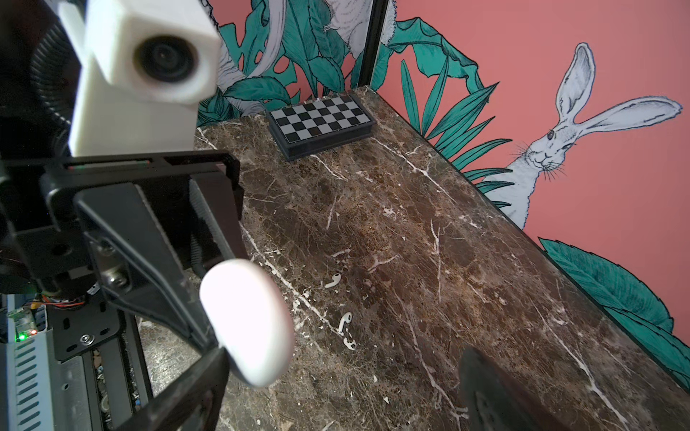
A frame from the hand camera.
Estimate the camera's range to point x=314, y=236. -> 18.2 inches
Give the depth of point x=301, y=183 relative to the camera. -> 20.7 inches
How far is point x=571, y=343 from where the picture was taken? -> 16.9 inches
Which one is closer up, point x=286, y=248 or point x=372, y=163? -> Point x=286, y=248
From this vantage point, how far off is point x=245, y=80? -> 23.6 inches
